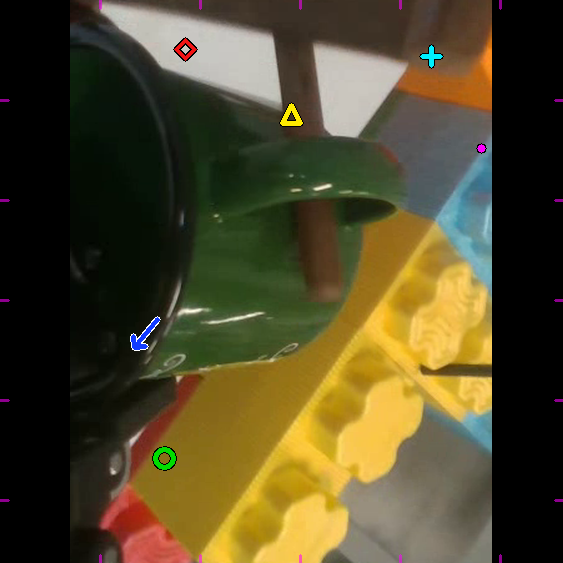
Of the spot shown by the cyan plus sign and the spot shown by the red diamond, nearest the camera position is the spot shown by the cyan plus sign.
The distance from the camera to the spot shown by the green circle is 904 mm.
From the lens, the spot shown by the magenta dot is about 843 mm away.
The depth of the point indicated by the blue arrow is 144 mm.
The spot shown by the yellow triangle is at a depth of 184 mm.
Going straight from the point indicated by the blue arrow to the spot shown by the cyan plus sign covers 87 mm.
